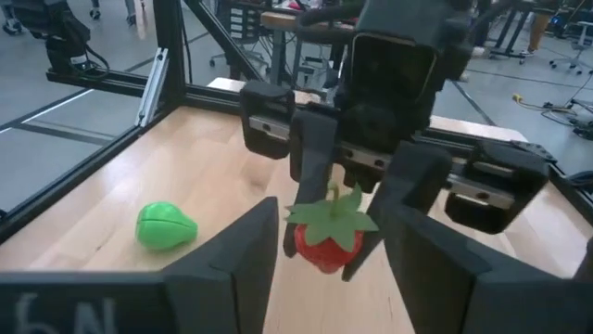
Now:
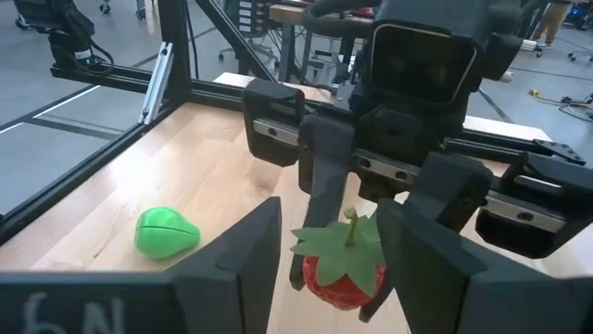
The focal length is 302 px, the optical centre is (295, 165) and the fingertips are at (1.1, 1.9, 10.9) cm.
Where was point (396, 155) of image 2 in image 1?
[374, 146]
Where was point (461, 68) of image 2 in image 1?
[425, 71]
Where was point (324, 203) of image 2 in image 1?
[312, 185]
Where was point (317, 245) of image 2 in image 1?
[306, 215]
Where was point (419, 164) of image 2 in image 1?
[392, 152]
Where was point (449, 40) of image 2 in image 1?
[414, 47]
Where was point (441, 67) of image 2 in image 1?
[410, 70]
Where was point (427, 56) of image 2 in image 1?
[398, 60]
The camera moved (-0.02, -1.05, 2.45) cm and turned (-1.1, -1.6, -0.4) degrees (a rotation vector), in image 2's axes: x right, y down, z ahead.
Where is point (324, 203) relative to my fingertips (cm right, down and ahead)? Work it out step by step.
In image 1: (312, 185)
Lens distortion: small
With the camera's turn undone = (312, 185) rotated by (1.1, 1.6, 0.4) degrees = (320, 179)
Disparity in y = 179 - 203 = -24 px
Pixels from centre = 179 - 165 = 14 px
Depth = (focal length * move down - pixels from centre * move ahead) / disparity = (302 * (-1.05) - 14 * 2.45) / (-24) = (-317.1 - 34.3) / (-24) = -351.4 / (-24) = 14.6 cm
Right of the camera = (x - centre x) * depth / focal length = (324 - 295) * 14.6 / 302 = 1.4 cm
Down from the camera = (y - centre y) * depth / focal length = (203 - 165) * 14.6 / 302 = 1.8 cm
Offset = (right, down, depth) - fingertips = (1.4, 1.8, 14.6) - (1.1, 1.9, 10.9) = (0.3, -0.1, 3.7) cm
Would closing now pinch that exact spot? no
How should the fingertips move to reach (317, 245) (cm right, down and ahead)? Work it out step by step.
In image 1: (306, 215)
Lens distortion: small
With the camera's turn undone = (306, 215) rotated by (1.1, 1.6, 0.4) degrees = (314, 209)
Disparity in y = 209 - 245 = -36 px
Pixels from centre = 209 - 165 = 44 px
Depth = (focal length * move down - pixels from centre * move ahead) / disparity = (302 * (-1.05) - 44 * 2.45) / (-36) = (-317.1 - 107.8) / (-36) = -424.9 / (-36) = 11.8 cm
Right of the camera = (x - centre x) * depth / focal length = (317 - 295) * 11.8 / 302 = 0.9 cm
Down from the camera = (y - centre y) * depth / focal length = (245 - 165) * 11.8 / 302 = 3.1 cm
Offset = (right, down, depth) - fingertips = (0.9, 3.1, 11.8) - (1.1, 1.9, 10.9) = (-0.2, 1.2, 0.9) cm
Would closing now pinch that exact spot? maybe
